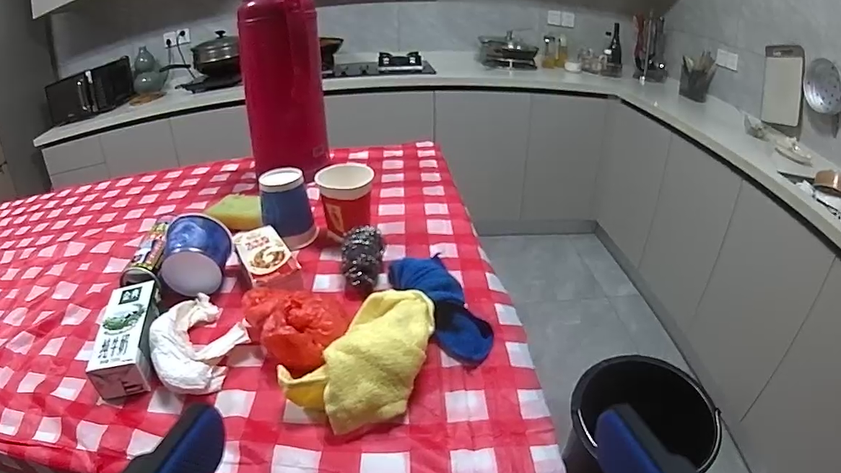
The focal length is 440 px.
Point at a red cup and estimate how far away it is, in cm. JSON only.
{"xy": [343, 196], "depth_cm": 48.5}
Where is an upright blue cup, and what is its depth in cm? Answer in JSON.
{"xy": [286, 207], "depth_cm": 49.9}
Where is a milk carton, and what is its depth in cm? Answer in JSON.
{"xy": [123, 343], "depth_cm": 33.4}
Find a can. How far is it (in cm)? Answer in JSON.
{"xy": [149, 260], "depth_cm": 42.8}
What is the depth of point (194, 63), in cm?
178.4
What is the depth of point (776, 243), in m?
0.935
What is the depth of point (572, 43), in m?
2.102
